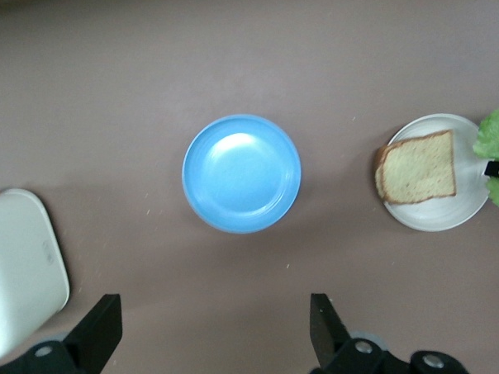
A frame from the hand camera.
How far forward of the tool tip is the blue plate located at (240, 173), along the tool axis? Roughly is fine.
about 0.40 m
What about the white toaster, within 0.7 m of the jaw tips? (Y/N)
Y
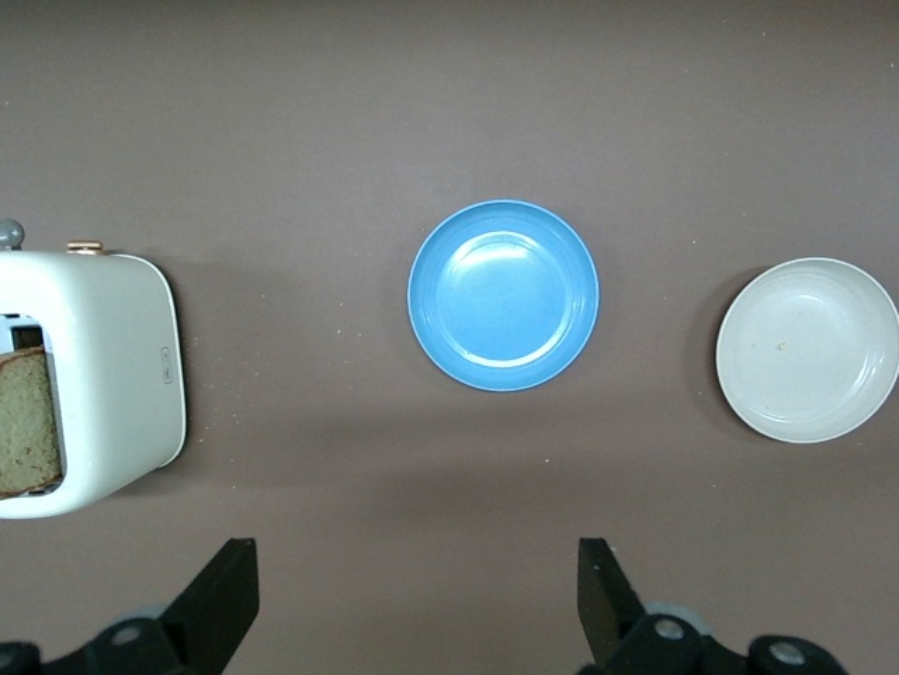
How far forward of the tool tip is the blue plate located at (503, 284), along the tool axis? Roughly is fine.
about 0.43 m
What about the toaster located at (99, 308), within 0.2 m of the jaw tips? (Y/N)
N
